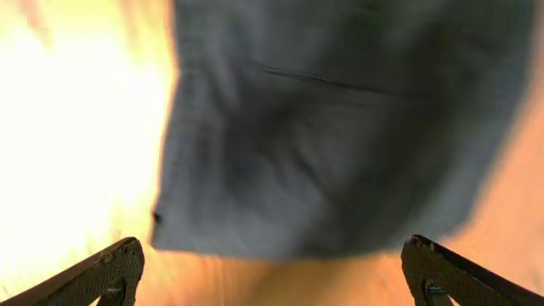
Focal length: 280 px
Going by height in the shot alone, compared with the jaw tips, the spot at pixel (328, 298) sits lower.
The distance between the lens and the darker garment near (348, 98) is 0.242 m.
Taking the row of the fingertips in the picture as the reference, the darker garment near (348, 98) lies above it.
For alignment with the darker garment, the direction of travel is right.
